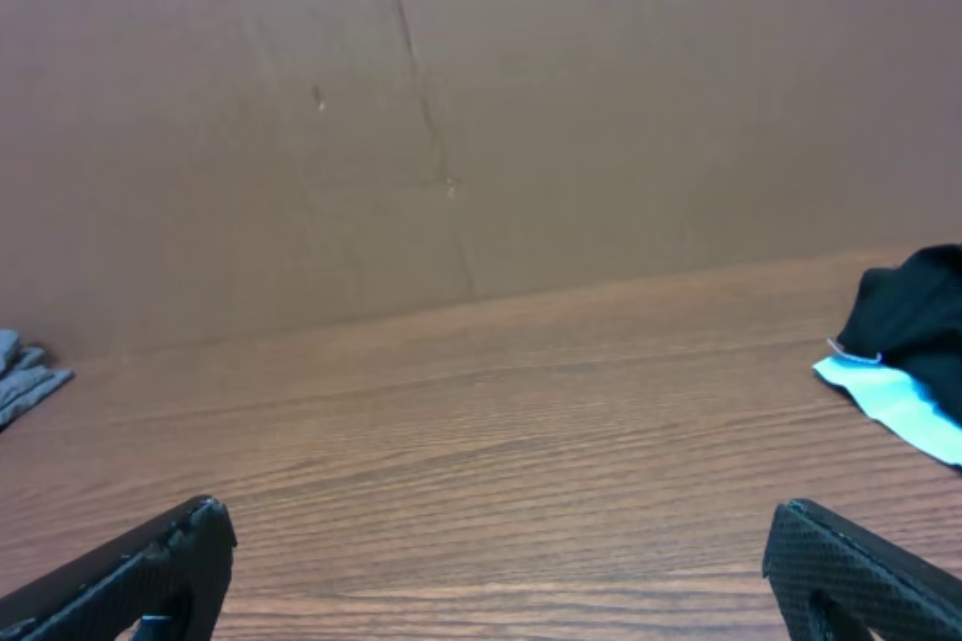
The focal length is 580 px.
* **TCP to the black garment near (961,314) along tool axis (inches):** 10.5
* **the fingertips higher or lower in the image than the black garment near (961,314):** lower
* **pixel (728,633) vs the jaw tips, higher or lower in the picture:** lower
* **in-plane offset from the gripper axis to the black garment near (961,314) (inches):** right 11.6, down 3.1
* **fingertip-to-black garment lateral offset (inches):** right 11.6
